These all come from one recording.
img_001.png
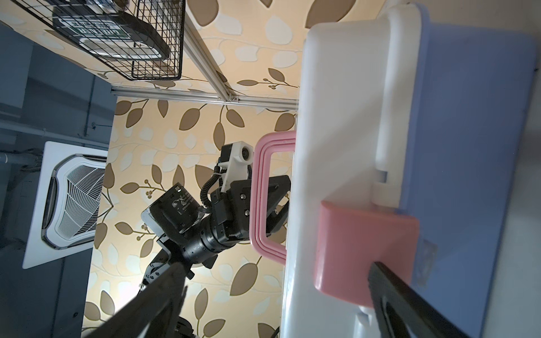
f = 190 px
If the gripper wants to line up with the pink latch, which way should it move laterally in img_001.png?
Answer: right
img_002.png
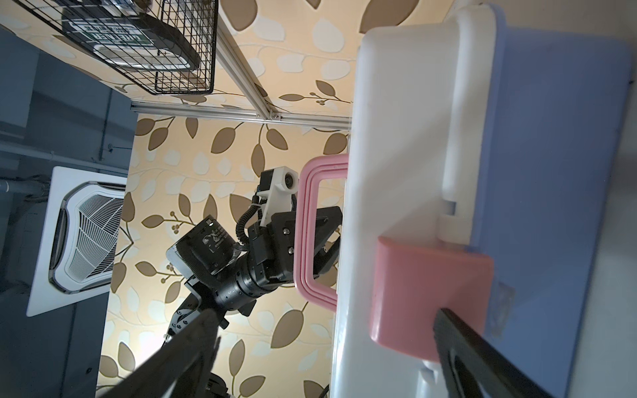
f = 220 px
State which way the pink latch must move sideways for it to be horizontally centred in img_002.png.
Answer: left
